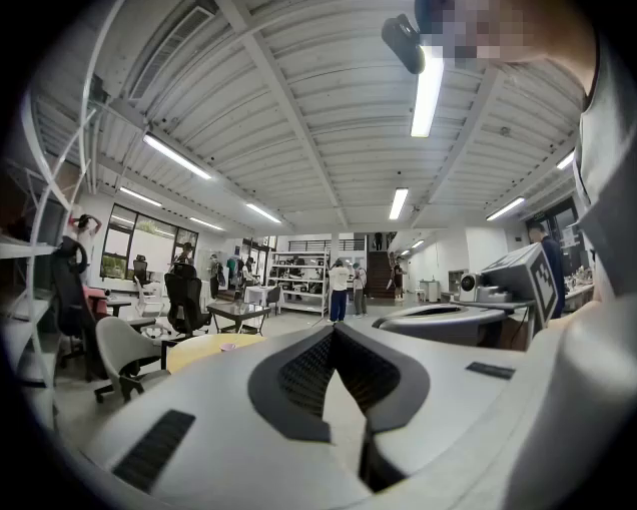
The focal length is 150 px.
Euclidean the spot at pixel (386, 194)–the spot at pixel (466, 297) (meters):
2.828
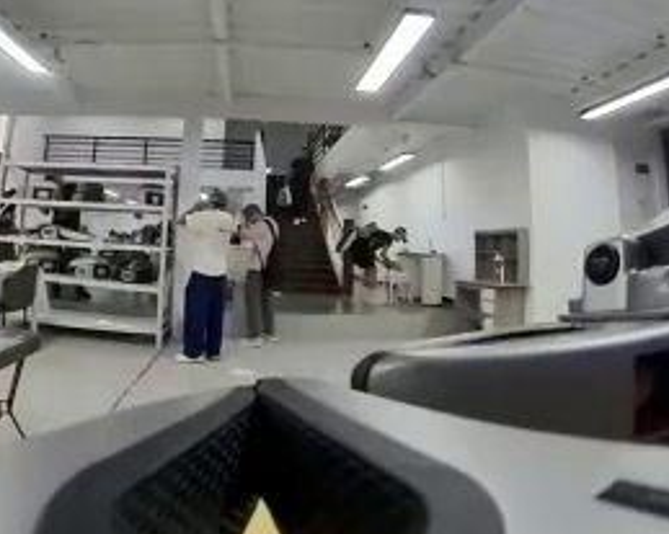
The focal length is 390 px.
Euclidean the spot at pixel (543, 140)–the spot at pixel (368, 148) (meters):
2.109
